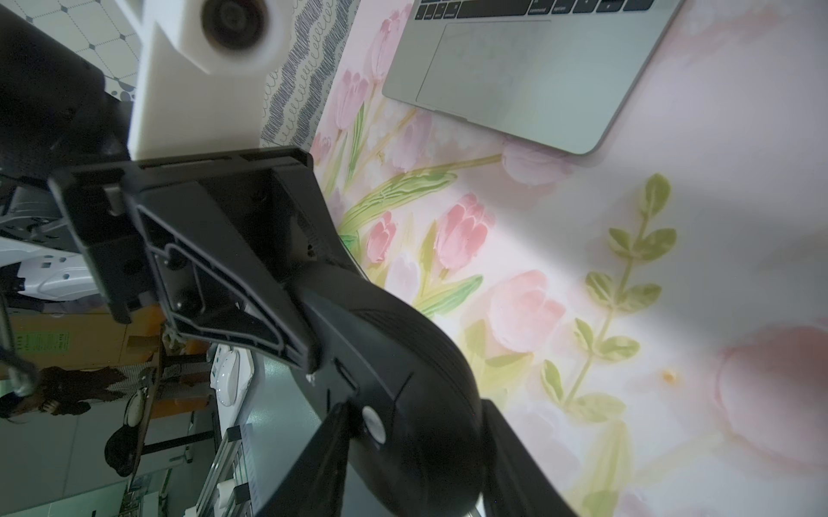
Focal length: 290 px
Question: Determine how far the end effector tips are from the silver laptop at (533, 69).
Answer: approx. 274 millimetres

